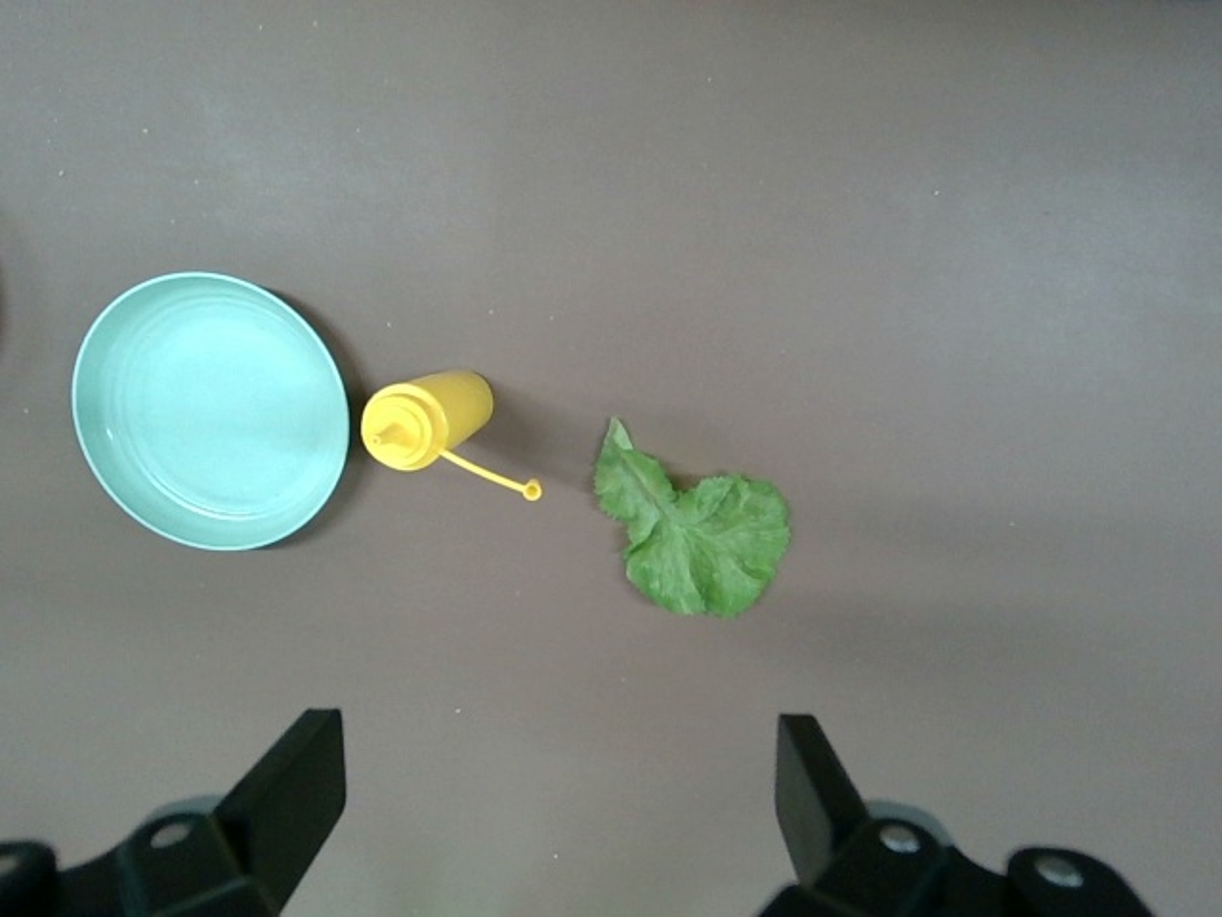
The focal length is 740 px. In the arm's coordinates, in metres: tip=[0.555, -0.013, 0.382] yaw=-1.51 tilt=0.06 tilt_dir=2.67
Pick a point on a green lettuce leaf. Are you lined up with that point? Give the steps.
Green lettuce leaf: at (707, 549)
Spot straight below the gripper: (612, 455)
Gap right in the picture ≈ 0.069 m
Gap up in the picture ≈ -0.069 m
Picture right, in the arm's axes = (cos(yaw), sin(yaw)) = (cos(-1.51), sin(-1.51)) = (0.061, -0.998)
Picture up, in the arm's axes = (-sin(yaw), cos(yaw)) = (0.998, 0.061)
Move = gap right · picture right + gap up · picture up = 0.069 · (0.061, -0.998) + (-0.069) · (0.998, 0.061) = (-0.065, -0.073) m
Target = tip + move = (0.555, -0.013) + (-0.065, -0.073) = (0.490, -0.086) m
Distance to move = √((-0.065)² + (-0.073)²) = 0.098 m
Lined up (within 0.02 m)? 0.098 ≥ 0.02, so no
